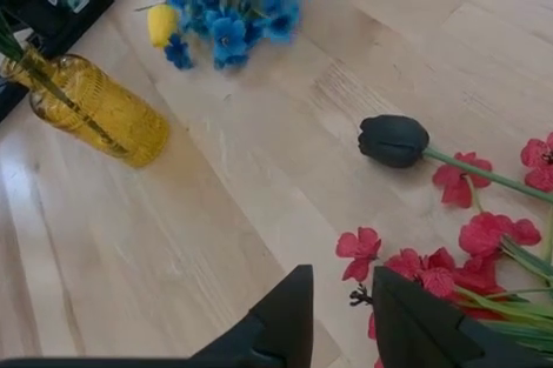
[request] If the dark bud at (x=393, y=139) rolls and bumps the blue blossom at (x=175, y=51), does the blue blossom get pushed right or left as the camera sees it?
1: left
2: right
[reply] 1
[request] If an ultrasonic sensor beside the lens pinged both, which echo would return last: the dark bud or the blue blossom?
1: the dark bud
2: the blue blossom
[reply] 2
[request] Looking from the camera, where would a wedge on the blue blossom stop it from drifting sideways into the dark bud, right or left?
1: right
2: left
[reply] 1
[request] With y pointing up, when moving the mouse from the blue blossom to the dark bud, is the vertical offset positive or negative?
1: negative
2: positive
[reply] 1
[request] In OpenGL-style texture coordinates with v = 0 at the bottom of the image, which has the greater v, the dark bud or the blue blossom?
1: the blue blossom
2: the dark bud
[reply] 1
